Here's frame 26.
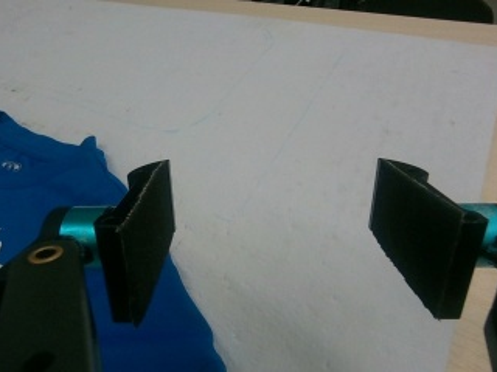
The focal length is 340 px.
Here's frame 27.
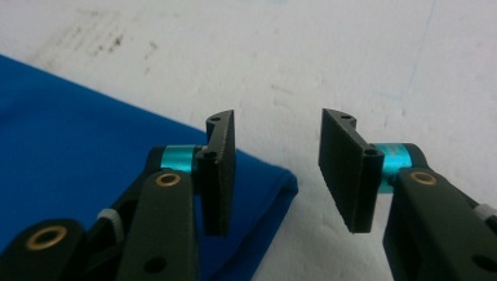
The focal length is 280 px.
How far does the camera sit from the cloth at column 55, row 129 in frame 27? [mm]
Approximately 168 mm
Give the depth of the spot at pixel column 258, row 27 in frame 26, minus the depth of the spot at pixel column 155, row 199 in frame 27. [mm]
302 mm
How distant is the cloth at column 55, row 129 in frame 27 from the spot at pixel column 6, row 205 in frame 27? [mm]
Approximately 47 mm
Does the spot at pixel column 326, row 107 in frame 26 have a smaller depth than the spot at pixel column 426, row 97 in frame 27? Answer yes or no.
No
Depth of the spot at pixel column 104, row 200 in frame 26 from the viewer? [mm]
Approximately 215 mm
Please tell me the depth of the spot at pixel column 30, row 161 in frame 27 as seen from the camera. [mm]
Approximately 161 mm
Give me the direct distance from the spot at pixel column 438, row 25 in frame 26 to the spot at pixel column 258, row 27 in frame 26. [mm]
Approximately 176 mm
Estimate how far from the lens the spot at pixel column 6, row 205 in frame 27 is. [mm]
Approximately 151 mm
